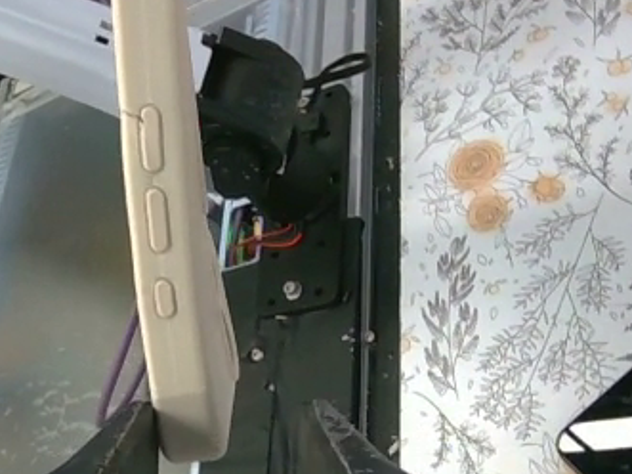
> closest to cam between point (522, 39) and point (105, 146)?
Point (522, 39).
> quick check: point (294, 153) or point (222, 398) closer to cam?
Point (222, 398).
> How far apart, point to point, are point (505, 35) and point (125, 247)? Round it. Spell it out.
Thirty-seven centimetres.
